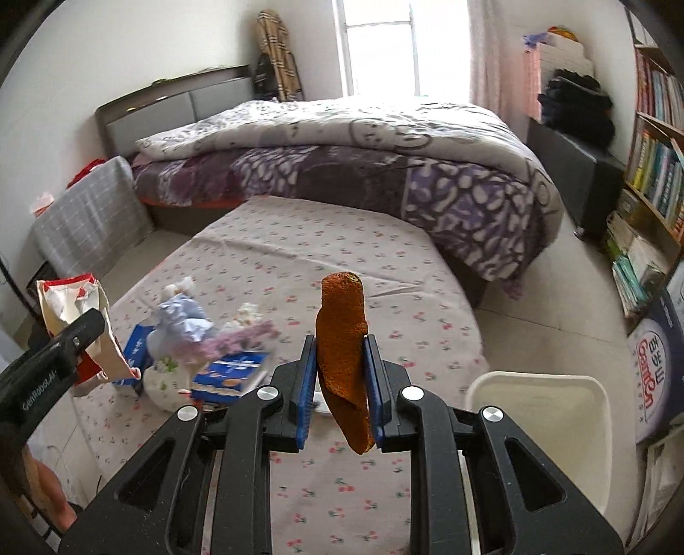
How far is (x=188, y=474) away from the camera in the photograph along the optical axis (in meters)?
0.04

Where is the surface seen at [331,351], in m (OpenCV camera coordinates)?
(-0.004, 0.029, 0.105)

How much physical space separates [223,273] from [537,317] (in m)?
0.78

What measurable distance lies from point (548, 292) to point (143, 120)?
7.582 ft

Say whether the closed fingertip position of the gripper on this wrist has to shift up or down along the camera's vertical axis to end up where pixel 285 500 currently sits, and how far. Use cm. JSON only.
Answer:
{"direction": "down", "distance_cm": 17.2}

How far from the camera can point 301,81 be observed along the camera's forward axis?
2203 millimetres

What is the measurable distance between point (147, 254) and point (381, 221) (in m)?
1.19

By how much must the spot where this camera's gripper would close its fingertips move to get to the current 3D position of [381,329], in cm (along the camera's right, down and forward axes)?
(4.8, 2.5, 19.0)

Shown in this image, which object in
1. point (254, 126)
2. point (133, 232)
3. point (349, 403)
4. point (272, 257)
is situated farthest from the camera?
point (133, 232)

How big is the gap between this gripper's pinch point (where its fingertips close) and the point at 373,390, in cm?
5.2

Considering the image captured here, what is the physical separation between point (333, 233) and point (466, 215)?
0.26 m

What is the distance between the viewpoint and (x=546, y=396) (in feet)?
0.80

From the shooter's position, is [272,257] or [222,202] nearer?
[272,257]

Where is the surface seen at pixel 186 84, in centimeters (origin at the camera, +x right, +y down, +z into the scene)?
(-120.7, -151.4, 134.2)

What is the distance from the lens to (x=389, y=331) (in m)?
0.32

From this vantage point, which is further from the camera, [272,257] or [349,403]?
[272,257]

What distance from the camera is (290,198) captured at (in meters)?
0.61

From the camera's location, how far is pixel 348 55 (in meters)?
1.90

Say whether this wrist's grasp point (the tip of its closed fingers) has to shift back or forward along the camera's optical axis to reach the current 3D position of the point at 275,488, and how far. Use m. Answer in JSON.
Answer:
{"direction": "forward", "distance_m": 0.059}

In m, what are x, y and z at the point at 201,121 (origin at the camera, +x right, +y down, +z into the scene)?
(-0.985, -1.109, 1.403)

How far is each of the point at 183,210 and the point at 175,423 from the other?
45.84 inches

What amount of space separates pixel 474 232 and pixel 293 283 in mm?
344

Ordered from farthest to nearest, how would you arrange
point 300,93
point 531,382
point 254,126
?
point 300,93
point 254,126
point 531,382

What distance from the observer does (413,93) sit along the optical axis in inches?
77.76

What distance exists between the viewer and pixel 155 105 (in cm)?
116.6

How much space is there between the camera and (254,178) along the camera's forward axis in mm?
662

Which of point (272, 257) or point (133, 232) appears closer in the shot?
point (272, 257)
